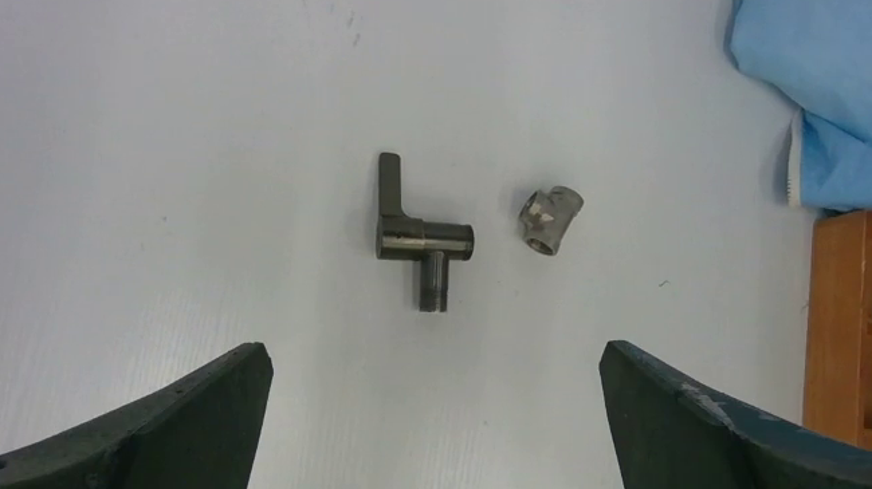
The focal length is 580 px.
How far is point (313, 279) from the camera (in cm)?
39.2
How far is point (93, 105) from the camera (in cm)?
37.0
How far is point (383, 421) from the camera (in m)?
0.39
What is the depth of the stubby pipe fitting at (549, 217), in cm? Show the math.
Physical span ≈ 3.5 cm
Opposite edges: (524, 204), (567, 227)
Span in pixels = √((567 − 524)² + (227 − 204)²) = 49 px
Distance = focal length × physical span / span in pixels = 580 × 3.5 / 49 = 41.4 cm
